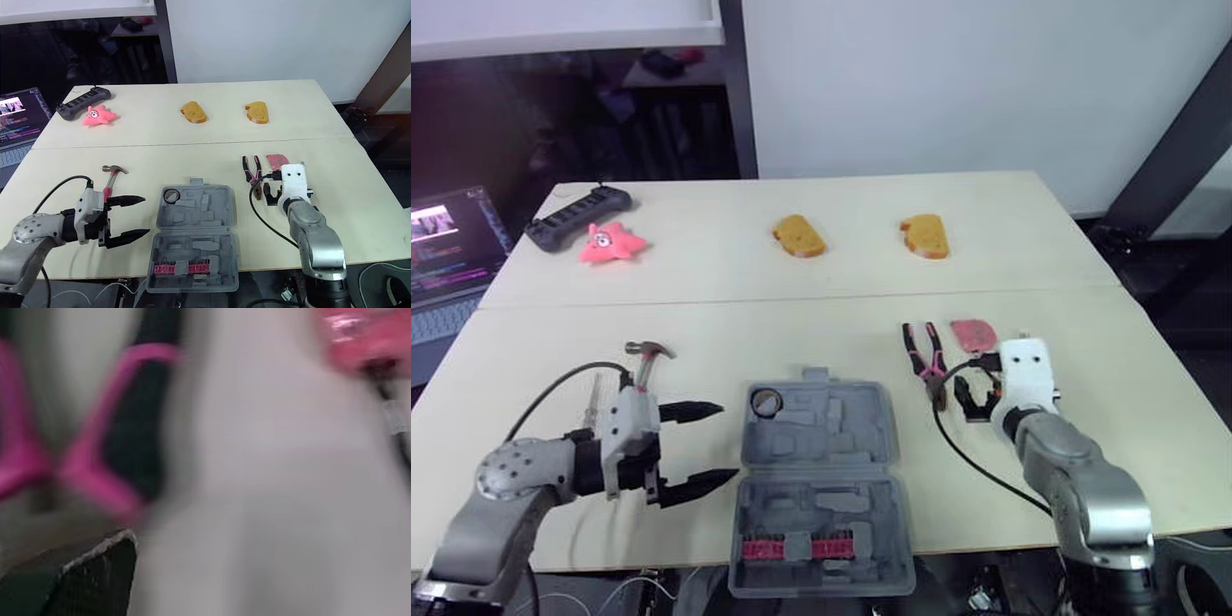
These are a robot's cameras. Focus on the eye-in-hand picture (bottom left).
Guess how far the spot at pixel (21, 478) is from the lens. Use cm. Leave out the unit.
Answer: 13.8
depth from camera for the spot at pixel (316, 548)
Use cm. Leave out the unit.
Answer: 14.8
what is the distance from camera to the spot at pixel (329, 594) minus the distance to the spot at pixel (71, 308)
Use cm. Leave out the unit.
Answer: -3.6
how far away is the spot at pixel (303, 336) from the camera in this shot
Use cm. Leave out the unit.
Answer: 17.8
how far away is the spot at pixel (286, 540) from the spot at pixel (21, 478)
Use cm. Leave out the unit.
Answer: 6.1
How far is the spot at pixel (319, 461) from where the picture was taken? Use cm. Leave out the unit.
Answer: 15.9
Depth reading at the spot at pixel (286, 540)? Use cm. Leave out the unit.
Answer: 14.9
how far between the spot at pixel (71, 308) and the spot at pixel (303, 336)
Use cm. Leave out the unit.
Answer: 6.4
